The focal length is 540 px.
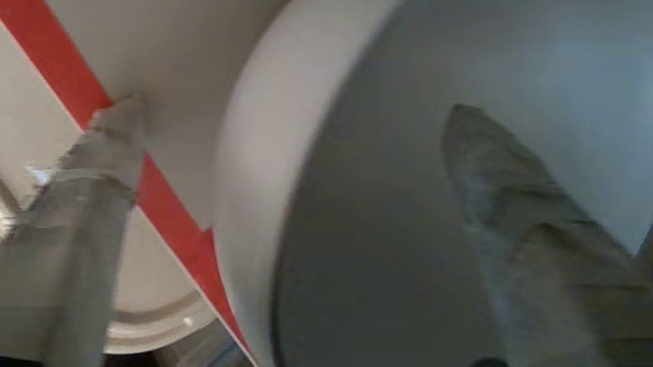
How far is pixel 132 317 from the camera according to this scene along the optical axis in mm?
249

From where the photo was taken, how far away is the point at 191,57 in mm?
125

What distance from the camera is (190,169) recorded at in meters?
0.137

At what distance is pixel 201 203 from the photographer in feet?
0.469

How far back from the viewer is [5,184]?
204mm

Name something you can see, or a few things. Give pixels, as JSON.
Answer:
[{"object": "dish", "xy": [466, 96]}]

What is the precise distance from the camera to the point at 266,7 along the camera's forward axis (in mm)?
131

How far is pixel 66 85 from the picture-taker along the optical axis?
11.0cm

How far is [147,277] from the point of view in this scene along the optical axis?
0.249 metres
